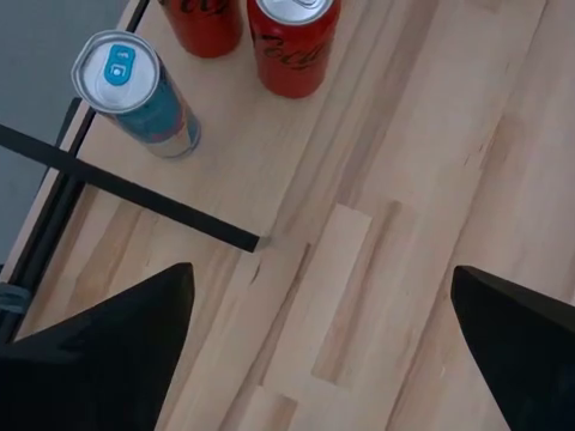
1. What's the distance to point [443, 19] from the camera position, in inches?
Approximately 16.8 inches.
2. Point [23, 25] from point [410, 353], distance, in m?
Looks like 1.548 meters.
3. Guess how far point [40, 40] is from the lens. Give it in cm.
I'd say 129.3 centimeters.
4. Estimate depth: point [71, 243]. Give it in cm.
The depth is 40.7 centimeters.
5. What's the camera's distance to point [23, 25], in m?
I'd say 1.296 meters.
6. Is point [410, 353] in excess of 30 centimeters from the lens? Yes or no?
yes
